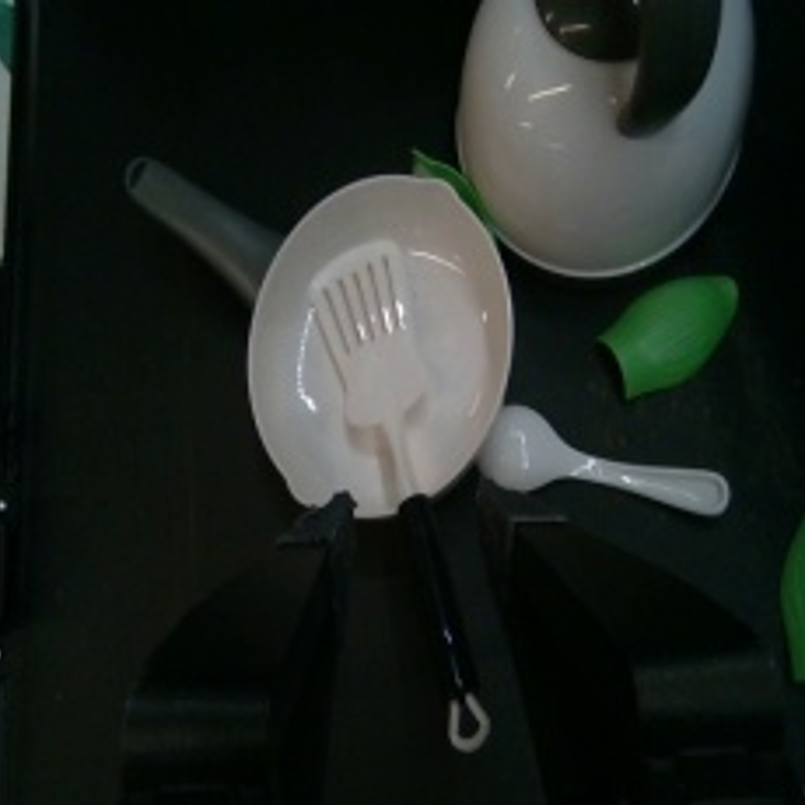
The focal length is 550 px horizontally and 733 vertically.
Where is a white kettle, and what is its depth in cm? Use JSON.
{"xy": [607, 124], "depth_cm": 20.4}
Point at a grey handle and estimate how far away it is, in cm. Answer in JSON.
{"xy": [190, 211], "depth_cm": 28.5}
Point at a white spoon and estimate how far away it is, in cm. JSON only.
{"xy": [526, 449], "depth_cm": 24.0}
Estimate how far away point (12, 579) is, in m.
0.29
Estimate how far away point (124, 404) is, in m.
0.30
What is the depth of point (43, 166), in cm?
35.3
